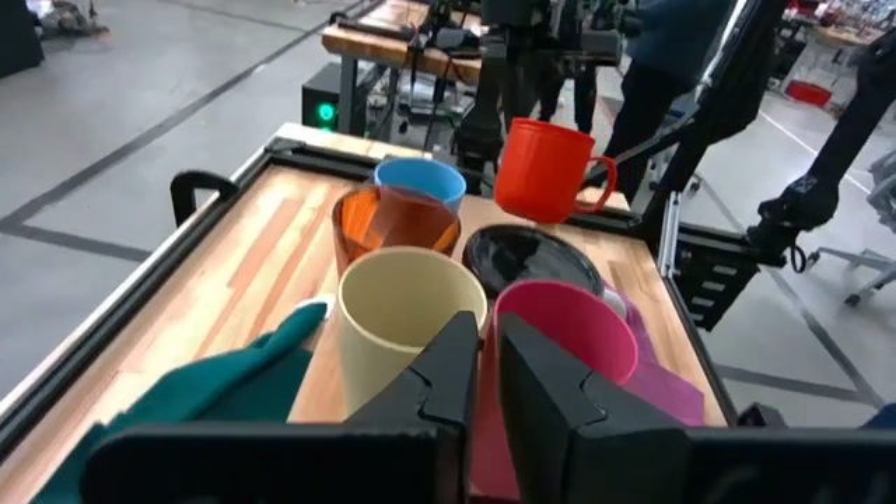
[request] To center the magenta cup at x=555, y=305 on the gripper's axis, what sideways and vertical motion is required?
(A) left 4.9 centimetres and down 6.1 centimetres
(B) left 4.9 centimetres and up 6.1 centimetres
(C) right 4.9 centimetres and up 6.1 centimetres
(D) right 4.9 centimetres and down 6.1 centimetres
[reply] (D)
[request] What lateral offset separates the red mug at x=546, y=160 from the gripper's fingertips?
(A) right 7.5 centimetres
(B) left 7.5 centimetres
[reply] (A)
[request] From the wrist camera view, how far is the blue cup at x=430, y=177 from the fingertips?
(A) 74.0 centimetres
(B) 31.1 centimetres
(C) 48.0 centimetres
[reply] (B)
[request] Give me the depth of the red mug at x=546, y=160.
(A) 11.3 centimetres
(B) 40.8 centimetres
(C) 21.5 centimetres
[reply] (B)
